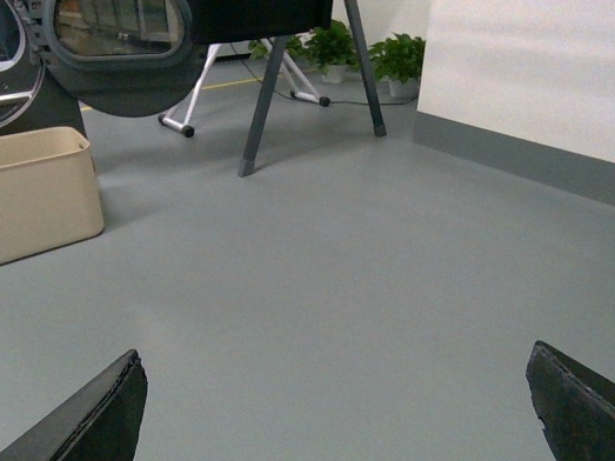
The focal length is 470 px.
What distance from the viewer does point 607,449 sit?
78 millimetres

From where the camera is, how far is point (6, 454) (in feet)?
0.22

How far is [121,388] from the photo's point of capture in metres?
0.09

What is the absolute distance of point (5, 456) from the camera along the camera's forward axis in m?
0.07

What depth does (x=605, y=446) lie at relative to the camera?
7.9 centimetres

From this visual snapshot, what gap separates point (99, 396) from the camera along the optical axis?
79 millimetres
